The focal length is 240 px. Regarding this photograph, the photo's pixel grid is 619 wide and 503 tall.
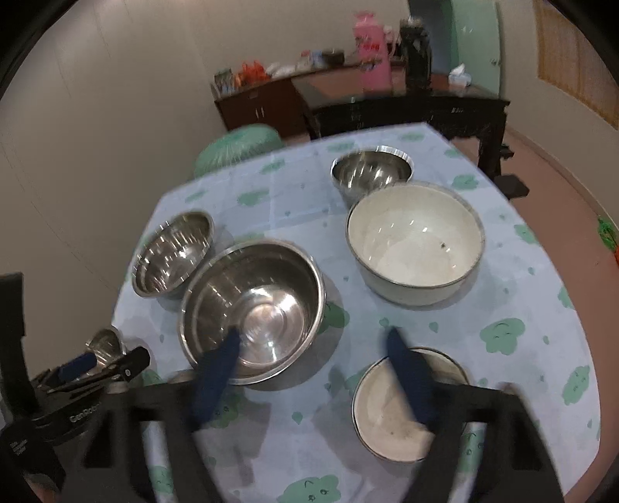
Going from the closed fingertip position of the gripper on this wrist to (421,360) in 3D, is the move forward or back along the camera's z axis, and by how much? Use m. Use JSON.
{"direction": "back", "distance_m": 0.040}

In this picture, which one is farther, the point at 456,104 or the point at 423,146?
the point at 456,104

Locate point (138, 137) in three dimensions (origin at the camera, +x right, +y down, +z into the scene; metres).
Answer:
(-0.823, -0.610, 0.780)

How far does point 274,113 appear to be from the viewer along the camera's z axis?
219.9 centimetres

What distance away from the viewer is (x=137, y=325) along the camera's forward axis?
0.328m

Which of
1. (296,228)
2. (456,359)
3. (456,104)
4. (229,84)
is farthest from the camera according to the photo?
(229,84)

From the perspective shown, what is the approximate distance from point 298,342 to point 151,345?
24.5 centimetres

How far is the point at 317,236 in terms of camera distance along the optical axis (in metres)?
0.351

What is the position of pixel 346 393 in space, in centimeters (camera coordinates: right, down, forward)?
(3.5, 13.0, 21.7)

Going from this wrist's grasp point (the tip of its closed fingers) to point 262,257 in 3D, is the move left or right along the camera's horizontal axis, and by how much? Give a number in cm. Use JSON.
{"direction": "left", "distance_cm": 6.5}

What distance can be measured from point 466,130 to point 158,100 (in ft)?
5.420

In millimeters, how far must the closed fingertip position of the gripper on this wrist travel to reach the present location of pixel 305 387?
137

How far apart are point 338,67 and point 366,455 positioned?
9.453ft

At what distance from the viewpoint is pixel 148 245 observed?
0.365 m

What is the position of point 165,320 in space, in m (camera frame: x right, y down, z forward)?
(-0.236, 0.087, 0.322)

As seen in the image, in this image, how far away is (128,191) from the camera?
72.4 cm

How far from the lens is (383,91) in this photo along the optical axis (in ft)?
2.356

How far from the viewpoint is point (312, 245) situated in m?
0.343

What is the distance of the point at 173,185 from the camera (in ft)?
3.547

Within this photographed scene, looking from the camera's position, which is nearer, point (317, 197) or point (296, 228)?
point (296, 228)

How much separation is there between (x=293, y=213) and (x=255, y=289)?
0.493 ft

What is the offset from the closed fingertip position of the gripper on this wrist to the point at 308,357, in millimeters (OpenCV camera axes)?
(-5, 65, 120)

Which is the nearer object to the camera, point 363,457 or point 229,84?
point 363,457

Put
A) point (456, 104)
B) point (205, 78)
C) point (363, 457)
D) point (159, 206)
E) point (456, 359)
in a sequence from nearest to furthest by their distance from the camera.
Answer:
point (363, 457) → point (456, 359) → point (159, 206) → point (456, 104) → point (205, 78)

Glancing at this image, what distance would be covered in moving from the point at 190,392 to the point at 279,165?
515mm

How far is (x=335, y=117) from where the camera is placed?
0.720 m

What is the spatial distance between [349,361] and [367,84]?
3.235 ft
